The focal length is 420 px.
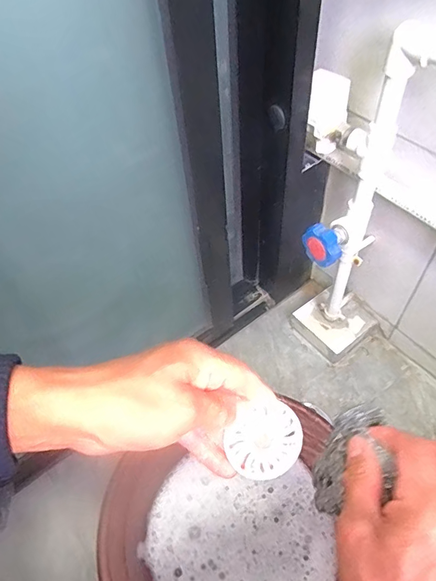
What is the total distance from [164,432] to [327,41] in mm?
472

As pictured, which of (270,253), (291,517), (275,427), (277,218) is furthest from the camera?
(270,253)

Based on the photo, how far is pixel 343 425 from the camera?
313 millimetres

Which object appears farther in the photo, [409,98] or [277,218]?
[277,218]

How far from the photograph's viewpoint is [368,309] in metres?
0.713

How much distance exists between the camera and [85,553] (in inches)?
21.64

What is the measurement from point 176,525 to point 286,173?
49.2cm

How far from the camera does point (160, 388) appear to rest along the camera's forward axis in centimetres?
25.2

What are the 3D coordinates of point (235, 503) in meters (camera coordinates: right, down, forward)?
(0.024, 0.291, 0.568)

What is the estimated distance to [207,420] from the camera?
0.273 meters

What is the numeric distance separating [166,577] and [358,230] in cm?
50.6

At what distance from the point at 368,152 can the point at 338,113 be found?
2.47 inches

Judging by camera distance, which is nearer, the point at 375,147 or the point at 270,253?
the point at 375,147

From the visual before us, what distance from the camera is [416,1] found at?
407 mm

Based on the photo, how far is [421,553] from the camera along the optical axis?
221 millimetres

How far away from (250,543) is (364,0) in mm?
652

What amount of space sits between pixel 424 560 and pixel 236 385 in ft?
0.479

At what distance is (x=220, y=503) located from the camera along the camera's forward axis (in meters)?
0.569

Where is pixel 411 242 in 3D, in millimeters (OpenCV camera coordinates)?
(260, -65, 562)

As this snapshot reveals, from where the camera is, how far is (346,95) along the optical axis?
0.481 m

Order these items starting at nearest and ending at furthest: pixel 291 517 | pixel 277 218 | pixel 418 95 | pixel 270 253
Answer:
pixel 418 95 < pixel 291 517 < pixel 277 218 < pixel 270 253

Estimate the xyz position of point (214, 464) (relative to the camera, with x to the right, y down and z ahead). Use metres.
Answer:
(-0.003, 0.129, 0.310)
